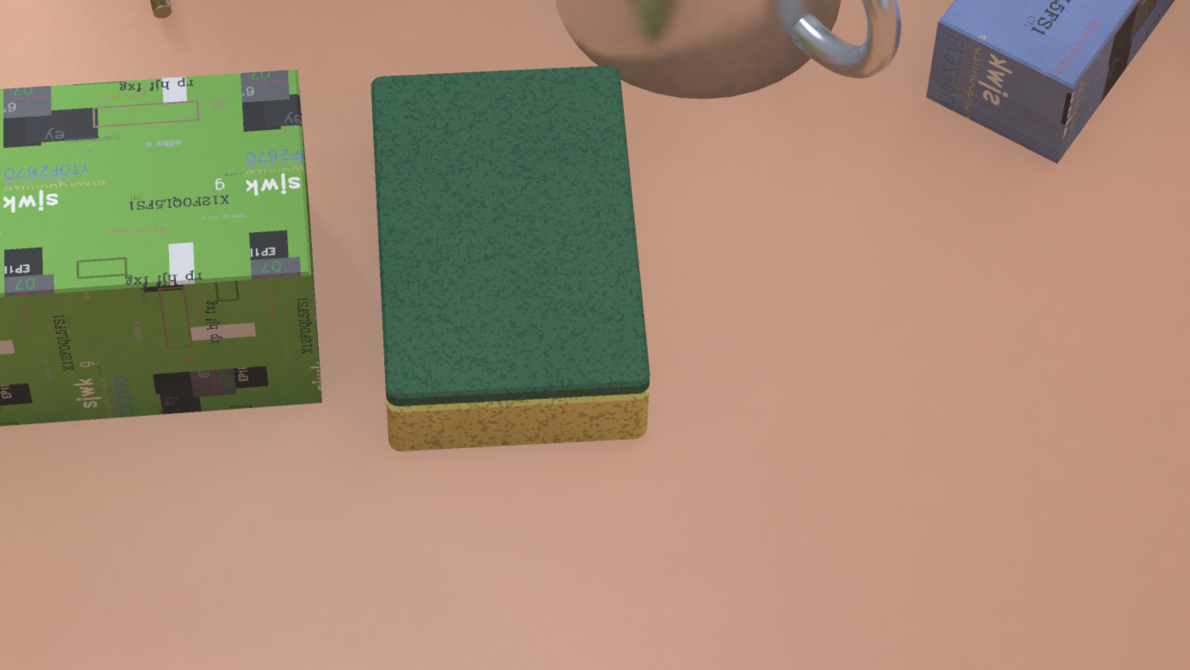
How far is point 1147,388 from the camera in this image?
101.4cm

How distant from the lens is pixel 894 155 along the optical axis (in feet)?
3.48

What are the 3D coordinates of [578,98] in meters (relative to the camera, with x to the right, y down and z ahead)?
(-0.005, -0.070, 1.031)

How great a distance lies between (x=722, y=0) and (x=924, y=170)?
0.08 metres

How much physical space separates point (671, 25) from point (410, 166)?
0.301 ft

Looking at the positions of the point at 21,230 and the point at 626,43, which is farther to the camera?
the point at 626,43

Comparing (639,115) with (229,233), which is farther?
(639,115)

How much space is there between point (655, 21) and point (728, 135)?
4.4 centimetres

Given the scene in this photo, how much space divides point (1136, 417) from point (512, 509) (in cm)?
18.3

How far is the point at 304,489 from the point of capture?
0.99 meters

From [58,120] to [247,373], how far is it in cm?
8.9

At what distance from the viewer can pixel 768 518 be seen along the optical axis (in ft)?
3.24

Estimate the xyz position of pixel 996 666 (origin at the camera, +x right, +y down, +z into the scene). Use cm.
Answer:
(11.1, 9.1, 96.2)

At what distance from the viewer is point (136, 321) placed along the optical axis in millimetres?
962

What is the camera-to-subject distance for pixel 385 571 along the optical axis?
0.97 meters

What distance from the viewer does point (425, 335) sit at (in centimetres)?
98.3

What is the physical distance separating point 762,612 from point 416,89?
190 mm

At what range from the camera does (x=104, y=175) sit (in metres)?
0.97

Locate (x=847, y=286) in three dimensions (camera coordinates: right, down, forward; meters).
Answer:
(0.075, -0.014, 1.032)

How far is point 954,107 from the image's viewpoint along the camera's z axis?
1.07 m
